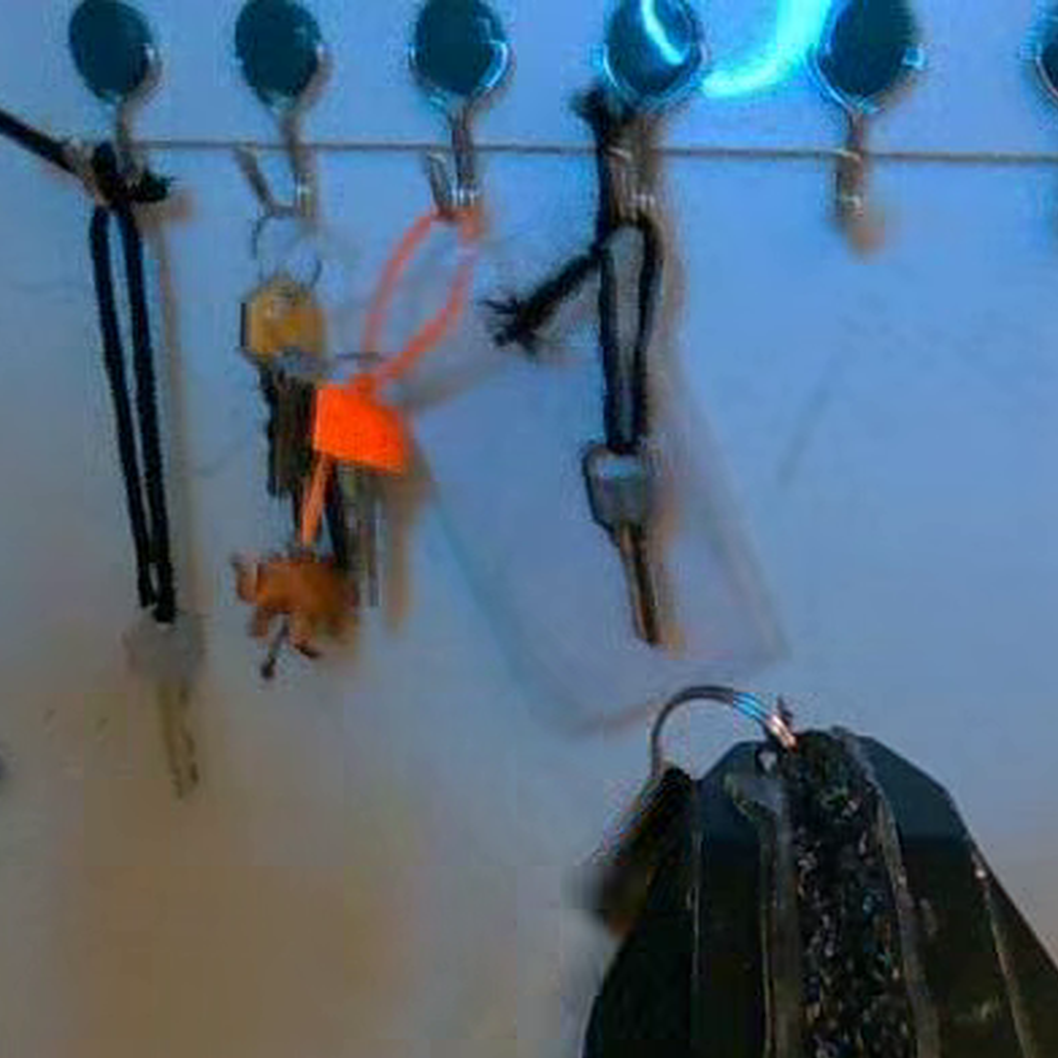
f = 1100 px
Operator: After rotating the picture a whole turn, is the orange tag at (x=355, y=431) on the right or left of the key at (x=621, y=480)?
[1] right [2] left
Robot: [2] left
Operator: If you extend the line from the key at (x=621, y=480) through the orange tag at (x=355, y=431) beyond the orange tag at (x=355, y=431), does it keep heading left or right horizontally?
[1] left [2] right
Robot: [1] left
